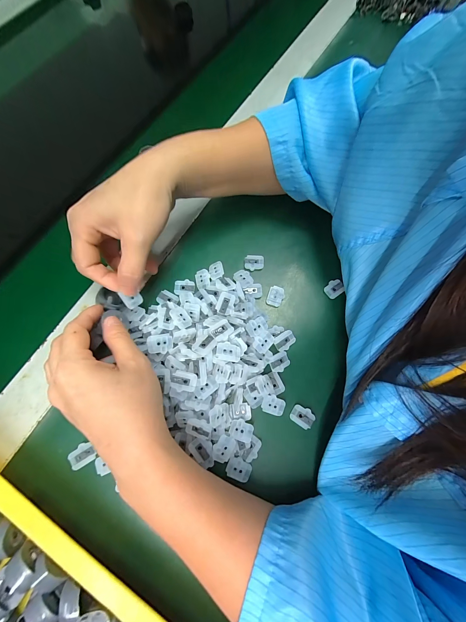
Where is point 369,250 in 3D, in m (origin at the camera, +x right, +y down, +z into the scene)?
(0.119, -0.052, 0.211)

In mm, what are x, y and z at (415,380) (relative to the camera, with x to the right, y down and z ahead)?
(123, 47, 163)

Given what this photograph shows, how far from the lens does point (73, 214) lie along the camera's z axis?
7.38 inches

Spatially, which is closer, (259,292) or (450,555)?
(450,555)

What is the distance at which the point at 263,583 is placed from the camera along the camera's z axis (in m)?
0.144

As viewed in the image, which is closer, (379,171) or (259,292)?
(379,171)

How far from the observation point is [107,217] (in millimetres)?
185

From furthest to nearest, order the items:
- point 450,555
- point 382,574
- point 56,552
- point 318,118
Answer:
point 318,118 → point 56,552 → point 382,574 → point 450,555

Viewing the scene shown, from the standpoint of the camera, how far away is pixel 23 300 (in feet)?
0.984

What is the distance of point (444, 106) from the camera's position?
0.519ft

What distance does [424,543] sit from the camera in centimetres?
12.9

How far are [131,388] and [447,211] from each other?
0.234 m

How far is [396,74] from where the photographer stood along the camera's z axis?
0.571 feet

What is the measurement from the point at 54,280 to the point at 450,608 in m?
0.440

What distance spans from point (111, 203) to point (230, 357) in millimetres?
153

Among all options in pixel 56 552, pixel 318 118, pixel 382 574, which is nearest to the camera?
pixel 382 574

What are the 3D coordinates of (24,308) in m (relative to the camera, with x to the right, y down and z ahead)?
(-0.258, -0.004, 0.301)

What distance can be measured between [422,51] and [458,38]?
0.066 ft

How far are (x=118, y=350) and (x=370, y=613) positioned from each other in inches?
9.27

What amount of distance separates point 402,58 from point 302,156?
0.087m

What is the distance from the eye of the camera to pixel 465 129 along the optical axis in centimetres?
15.4

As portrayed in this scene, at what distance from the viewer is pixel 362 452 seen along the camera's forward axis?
18.0cm

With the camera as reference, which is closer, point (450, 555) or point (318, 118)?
point (450, 555)
